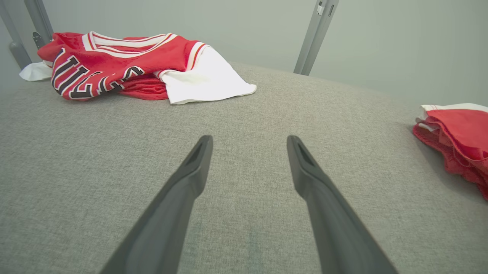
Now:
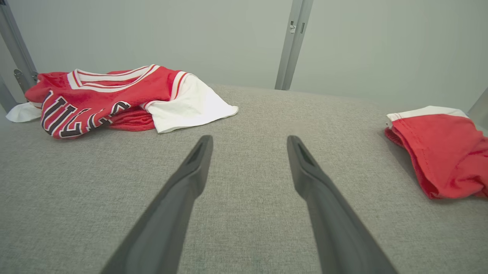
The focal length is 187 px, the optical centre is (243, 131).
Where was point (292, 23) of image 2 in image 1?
[320, 3]
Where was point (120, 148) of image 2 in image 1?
[130, 116]
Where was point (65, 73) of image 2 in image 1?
[80, 34]
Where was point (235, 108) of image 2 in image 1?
[253, 86]
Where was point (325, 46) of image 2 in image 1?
[353, 33]
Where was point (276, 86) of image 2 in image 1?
[295, 69]
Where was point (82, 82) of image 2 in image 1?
[97, 45]
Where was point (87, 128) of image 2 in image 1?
[98, 91]
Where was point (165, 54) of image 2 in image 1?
[183, 27]
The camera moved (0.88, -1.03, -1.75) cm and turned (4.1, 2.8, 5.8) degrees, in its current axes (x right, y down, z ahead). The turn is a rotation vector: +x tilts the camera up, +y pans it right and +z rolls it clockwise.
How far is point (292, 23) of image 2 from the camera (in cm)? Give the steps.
In image 1: (320, 3)
Lens distortion: small
Corrected for the turn = (320, 3) rotated by (-4.1, -2.8, -5.8) degrees = (295, 18)
Disparity in y = 18 - 23 = -5 px, too small to triangulate
Depth ≈ 61.1 cm
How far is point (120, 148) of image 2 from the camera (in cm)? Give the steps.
In image 1: (130, 116)
Lens distortion: small
Corrected for the turn = (130, 116) rotated by (-4.1, -2.8, -5.8) degrees = (117, 141)
Disparity in y = 141 - 148 = -7 px, too small to triangulate
Depth ≈ 22.6 cm
